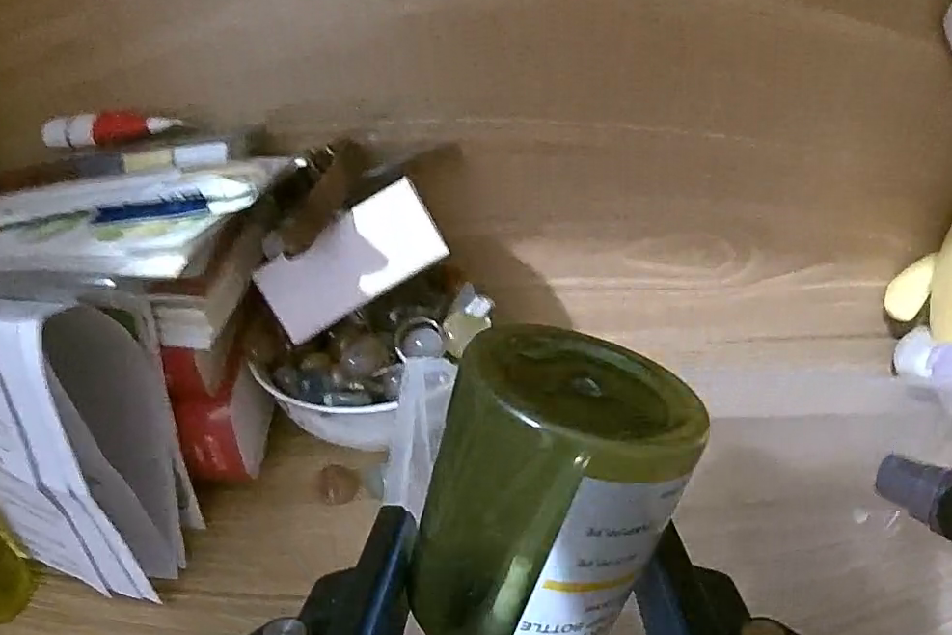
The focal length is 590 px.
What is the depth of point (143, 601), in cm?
19.0
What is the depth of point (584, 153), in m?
0.28
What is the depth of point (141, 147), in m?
0.20
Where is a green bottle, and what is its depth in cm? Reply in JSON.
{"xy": [571, 447], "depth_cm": 7.8}
